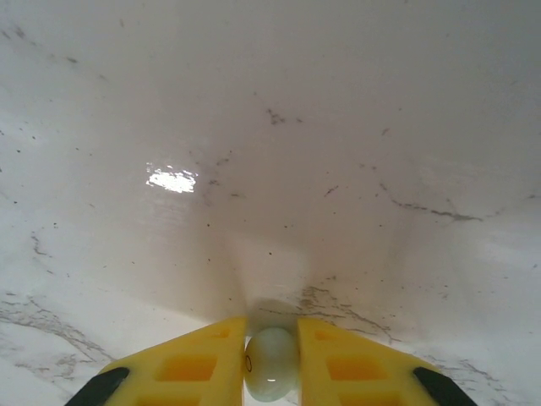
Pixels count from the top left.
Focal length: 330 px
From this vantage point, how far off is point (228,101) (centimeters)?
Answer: Its depth is about 6.0 cm.
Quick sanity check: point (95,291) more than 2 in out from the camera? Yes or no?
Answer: yes
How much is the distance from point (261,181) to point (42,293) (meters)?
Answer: 0.076 m or so.
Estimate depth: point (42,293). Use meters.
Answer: Around 0.095 m.
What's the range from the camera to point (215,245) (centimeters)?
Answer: The depth is 7.9 cm.
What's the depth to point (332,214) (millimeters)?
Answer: Around 71 mm.
